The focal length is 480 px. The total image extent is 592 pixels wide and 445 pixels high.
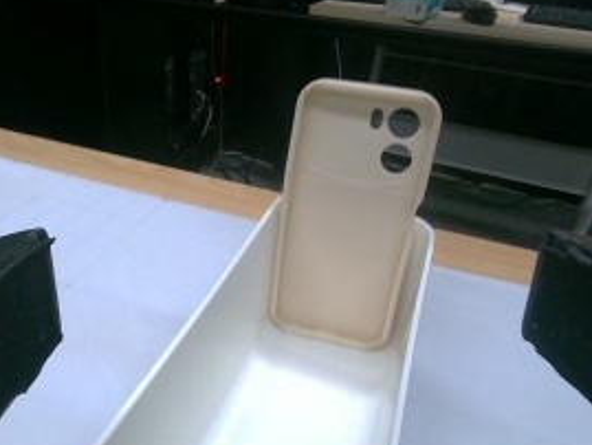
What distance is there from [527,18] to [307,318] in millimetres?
1238

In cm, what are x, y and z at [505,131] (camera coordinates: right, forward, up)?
(72.2, 174.7, 31.8)

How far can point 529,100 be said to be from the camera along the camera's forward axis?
167.6 cm

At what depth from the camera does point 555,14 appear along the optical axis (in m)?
1.30

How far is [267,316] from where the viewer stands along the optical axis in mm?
336

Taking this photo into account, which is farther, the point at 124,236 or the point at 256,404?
the point at 124,236

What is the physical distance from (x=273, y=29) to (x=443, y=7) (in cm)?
53.5

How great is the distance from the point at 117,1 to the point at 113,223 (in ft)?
3.34

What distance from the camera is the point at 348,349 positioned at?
1.097 feet

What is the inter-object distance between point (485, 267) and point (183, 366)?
13.46 inches

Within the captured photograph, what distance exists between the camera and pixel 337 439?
0.900ft

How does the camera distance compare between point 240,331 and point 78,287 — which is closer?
point 240,331

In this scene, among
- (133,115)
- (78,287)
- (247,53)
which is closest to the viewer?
(78,287)

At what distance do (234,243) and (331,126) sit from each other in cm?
17.6

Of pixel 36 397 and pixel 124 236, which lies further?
pixel 124 236

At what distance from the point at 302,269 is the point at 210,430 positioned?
118 millimetres

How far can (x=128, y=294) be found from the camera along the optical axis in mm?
357

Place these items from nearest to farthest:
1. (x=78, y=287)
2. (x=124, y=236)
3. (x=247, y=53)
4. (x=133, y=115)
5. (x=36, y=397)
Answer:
(x=36, y=397), (x=78, y=287), (x=124, y=236), (x=133, y=115), (x=247, y=53)

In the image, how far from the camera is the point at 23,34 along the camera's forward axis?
1389mm

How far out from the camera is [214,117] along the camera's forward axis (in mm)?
2132

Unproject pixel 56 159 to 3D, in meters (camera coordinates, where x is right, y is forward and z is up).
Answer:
(-0.299, 0.570, 0.078)

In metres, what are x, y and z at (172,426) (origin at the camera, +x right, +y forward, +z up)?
(-0.056, 0.210, -0.092)

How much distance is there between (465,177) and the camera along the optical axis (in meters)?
2.10
